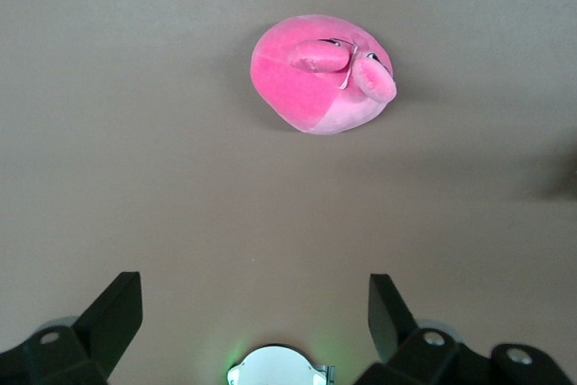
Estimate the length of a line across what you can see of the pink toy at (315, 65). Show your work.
True size ≈ 16.9 cm
Opposite edges: (277, 24), (367, 120)
Size in pixels = √((367 - 277)² + (120 - 24)²) = 132 px
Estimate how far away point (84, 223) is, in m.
0.675
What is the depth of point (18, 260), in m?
0.705
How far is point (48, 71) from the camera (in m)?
0.607
